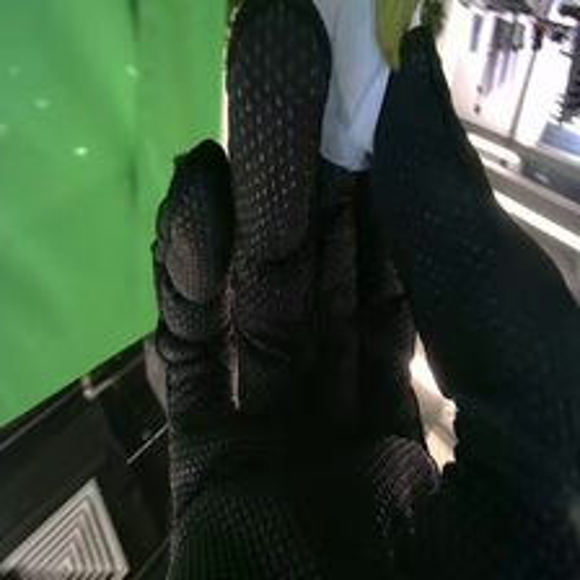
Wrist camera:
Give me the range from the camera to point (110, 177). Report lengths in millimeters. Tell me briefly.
Point (110, 177) sits 1049 mm from the camera.
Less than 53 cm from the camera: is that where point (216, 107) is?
nope
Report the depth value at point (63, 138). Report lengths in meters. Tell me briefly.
Point (63, 138) appears at a camera distance of 0.927 m.
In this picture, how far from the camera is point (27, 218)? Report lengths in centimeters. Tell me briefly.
In this image, the depth of point (27, 218) is roughly 92.1 cm.
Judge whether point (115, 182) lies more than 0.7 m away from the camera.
yep
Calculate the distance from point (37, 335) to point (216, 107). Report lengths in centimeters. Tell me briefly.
The segment joining point (37, 335) and point (216, 107) has a length of 81.8 cm.
